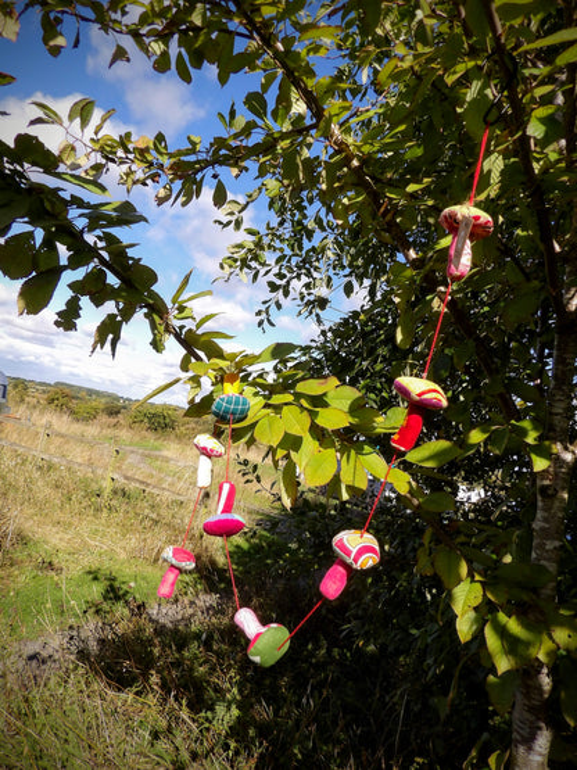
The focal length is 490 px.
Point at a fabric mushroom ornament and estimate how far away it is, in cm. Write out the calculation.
Pixel: (463, 236)
Edge pixels: (455, 280), (469, 206)
Size in pixels = sqrt((469 - 455)^2 + (280 - 206)^2) = 75 px
True size: about 7.6 cm
Distance = focal length * true size / size in pixels = 490 * 7.6 / 75 = 49.7 cm
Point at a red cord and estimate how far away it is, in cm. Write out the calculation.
Pixel: (437, 330)
Edge pixels: (423, 378), (450, 282)
Size in pixels = sqrt((450 - 423)^2 + (378 - 282)^2) = 100 px
True size: about 10.4 cm
Distance = focal length * true size / size in pixels = 490 * 10.4 / 100 = 51.0 cm
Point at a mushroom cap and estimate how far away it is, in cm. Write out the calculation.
Pixel: (420, 393)
Edge pixels: (394, 382), (447, 403)
Size in pixels = sqrt((447 - 394)^2 + (403 - 382)^2) = 57 px
True size: about 5.8 cm
Distance = focal length * true size / size in pixels = 490 * 5.8 / 57 = 49.9 cm
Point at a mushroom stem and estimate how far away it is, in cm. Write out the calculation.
Pixel: (461, 251)
Edge pixels: (454, 280), (466, 217)
Size in pixels = sqrt((466 - 454)^2 + (280 - 217)^2) = 64 px
True size: about 6.5 cm
Distance = focal length * true size / size in pixels = 490 * 6.5 / 64 = 49.8 cm
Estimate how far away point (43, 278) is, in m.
0.476
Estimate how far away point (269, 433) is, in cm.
50.5
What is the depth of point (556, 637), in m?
0.536
